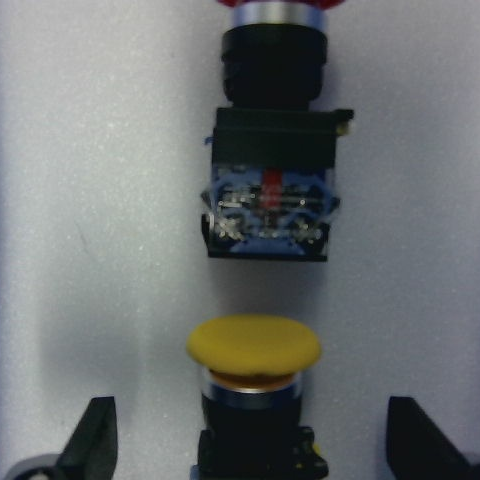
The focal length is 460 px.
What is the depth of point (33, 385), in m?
0.162
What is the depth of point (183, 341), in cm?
16.4
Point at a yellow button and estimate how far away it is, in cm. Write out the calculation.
Location: (248, 345)
Edges: (187, 345), (319, 345)
Size in the image = 319 - 187 = 132 px
Physical size: about 4.0 cm
Distance = focal length * physical size / size in the image = 460 * 4.0 / 132 = 13.9 cm
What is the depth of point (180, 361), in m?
0.165
